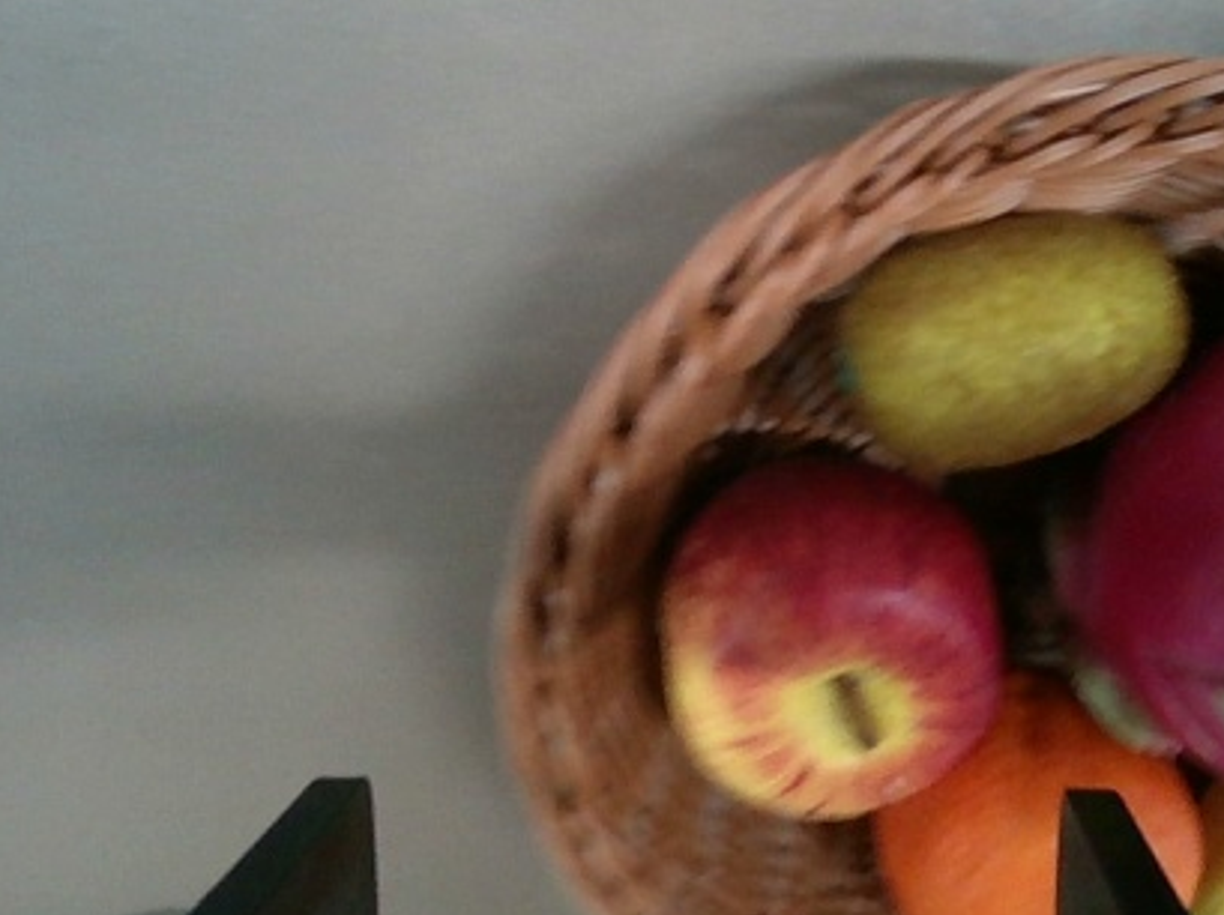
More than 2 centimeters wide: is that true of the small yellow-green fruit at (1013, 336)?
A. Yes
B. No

A

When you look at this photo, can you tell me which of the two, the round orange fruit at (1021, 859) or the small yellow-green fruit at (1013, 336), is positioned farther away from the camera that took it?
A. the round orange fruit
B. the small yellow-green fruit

A

